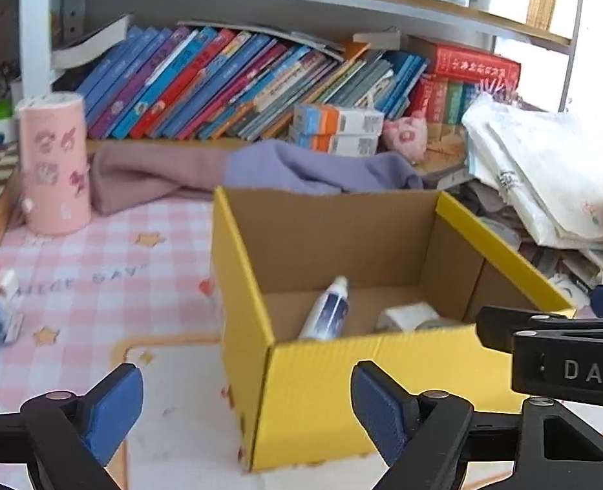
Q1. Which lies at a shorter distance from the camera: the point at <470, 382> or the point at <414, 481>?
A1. the point at <414, 481>

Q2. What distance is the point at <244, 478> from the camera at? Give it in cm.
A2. roughly 29.8 centimetres

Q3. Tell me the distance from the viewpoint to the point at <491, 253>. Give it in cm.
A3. roughly 41.6 centimetres

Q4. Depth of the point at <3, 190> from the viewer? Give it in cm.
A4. roughly 52.1 centimetres

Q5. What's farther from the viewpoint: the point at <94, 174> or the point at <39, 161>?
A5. the point at <94, 174>

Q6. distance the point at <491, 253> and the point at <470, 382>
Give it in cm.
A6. roughly 14.2 centimetres

